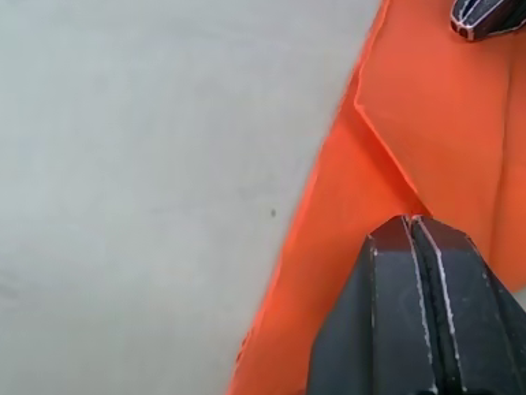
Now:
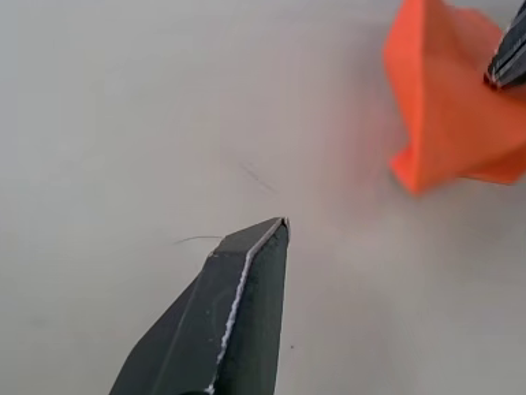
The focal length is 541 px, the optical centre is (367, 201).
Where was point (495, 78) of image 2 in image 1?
moved
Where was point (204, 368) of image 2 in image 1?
on the gripper
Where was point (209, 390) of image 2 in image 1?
on the gripper
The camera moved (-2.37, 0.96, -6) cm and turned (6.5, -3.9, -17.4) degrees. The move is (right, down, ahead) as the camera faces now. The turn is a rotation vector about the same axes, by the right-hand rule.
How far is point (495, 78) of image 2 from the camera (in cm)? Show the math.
In image 1: it moved, so can't triangulate
Depth: about 18.7 cm
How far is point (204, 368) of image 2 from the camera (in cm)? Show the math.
In image 1: it moves with the camera, so can't triangulate
Depth: about 6.0 cm
